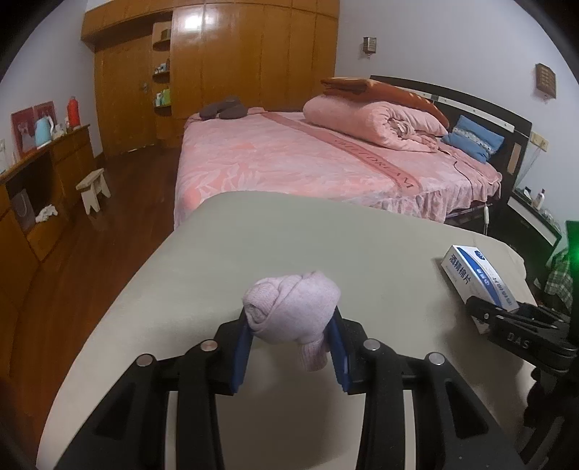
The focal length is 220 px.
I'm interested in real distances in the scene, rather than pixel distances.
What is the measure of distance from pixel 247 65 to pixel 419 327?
10.229 feet

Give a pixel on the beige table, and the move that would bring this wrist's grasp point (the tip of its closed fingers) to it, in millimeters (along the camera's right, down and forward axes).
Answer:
(289,235), offset (0, -47, 120)

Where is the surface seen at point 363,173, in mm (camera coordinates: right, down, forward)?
(217, -216, 606)

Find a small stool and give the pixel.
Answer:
(94,188)

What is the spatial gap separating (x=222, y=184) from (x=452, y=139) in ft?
5.462

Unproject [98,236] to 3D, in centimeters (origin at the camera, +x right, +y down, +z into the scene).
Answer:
(-123.7, -6.5, 104.1)

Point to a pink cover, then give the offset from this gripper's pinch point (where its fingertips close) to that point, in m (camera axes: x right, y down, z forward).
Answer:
(289, 159), offset (0.000, -0.293, 0.497)

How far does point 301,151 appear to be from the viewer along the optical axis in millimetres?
705

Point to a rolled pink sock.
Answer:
(289, 312)

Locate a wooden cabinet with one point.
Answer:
[43, 180]

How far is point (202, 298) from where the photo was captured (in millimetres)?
179

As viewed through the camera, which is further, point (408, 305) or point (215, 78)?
point (215, 78)

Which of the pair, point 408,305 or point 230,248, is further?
point 230,248

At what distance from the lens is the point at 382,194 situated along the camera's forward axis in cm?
57.8

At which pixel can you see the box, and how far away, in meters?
[476, 276], 0.162 meters

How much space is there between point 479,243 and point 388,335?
0.862 ft

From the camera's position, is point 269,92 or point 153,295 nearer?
point 153,295

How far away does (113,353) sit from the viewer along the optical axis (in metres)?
0.122

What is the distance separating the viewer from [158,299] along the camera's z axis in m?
0.172

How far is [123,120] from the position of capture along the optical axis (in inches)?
83.58

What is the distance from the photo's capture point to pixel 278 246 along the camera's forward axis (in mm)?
237

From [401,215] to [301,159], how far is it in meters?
0.428

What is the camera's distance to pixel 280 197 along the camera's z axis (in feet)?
1.023
